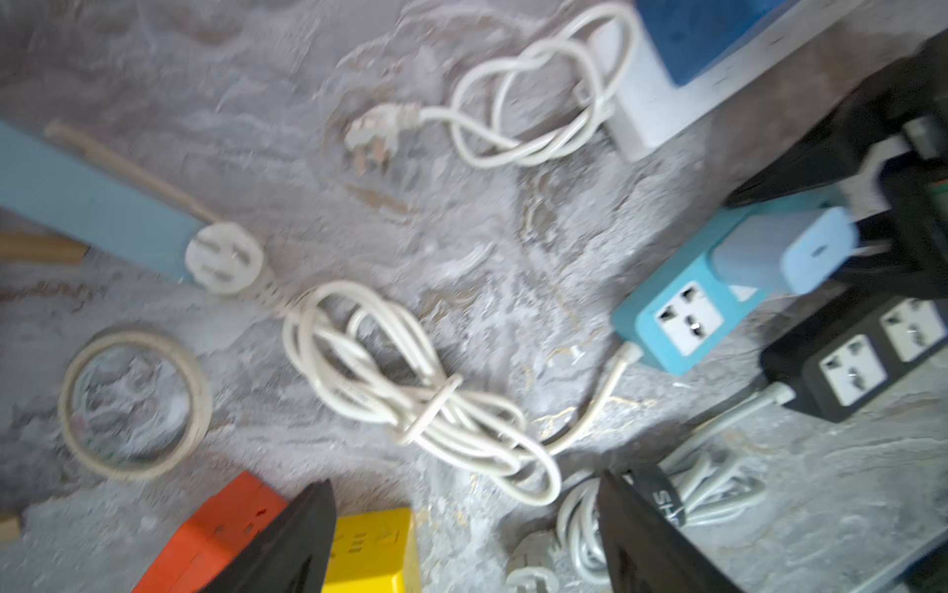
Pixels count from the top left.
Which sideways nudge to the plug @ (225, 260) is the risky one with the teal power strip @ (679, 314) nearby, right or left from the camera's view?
right
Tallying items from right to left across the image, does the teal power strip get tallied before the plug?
yes
